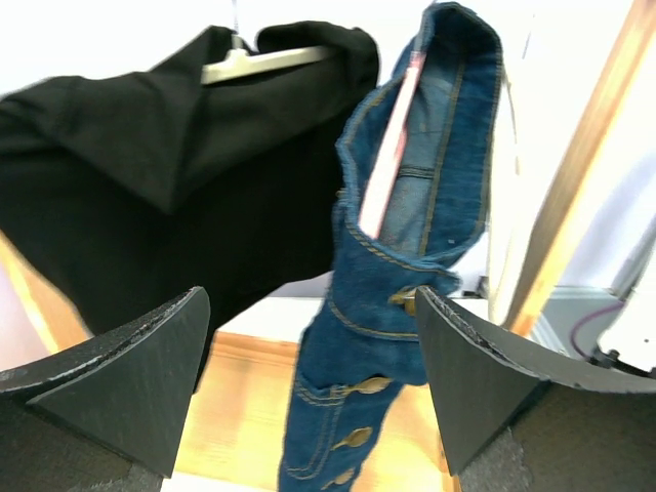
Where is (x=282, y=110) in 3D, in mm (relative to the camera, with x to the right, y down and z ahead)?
(-31, -99, 283)

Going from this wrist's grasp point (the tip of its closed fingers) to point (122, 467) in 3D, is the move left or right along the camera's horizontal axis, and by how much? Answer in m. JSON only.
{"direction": "left", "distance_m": 0.039}

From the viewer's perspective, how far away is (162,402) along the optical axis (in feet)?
0.350

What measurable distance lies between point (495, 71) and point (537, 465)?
0.336 metres

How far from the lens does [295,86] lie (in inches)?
11.24

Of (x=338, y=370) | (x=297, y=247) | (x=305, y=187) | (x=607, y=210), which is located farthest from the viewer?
(x=607, y=210)

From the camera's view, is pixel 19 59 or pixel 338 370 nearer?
pixel 338 370

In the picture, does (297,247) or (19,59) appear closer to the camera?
(297,247)

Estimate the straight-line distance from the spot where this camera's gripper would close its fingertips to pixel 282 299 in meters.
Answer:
0.645

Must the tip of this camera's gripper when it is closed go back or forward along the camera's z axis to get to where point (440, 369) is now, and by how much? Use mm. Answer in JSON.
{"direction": "back", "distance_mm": 33}

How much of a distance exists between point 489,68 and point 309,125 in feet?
0.528

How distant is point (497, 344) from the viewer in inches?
3.55

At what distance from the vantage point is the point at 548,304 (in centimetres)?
81.8

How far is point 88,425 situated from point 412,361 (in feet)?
0.527

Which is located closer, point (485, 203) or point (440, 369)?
point (440, 369)

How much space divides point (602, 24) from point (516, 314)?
0.482m

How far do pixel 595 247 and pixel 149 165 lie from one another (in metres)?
0.874

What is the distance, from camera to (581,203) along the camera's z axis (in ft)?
0.957

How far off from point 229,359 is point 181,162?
19.19 inches

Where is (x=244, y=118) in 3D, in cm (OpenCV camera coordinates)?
(-5.4, -8.7, 26.5)

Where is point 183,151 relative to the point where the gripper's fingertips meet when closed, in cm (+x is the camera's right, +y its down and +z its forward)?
(-7.6, -7.4, 8.0)

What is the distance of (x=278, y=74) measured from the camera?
0.295 metres

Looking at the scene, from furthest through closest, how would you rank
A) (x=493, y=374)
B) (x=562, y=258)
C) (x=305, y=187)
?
1. (x=305, y=187)
2. (x=562, y=258)
3. (x=493, y=374)

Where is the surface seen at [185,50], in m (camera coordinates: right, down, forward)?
(-0.086, -0.122, 0.245)

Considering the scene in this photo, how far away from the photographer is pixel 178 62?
24.1 centimetres

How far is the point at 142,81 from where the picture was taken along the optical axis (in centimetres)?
22.6

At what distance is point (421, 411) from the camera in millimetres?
602
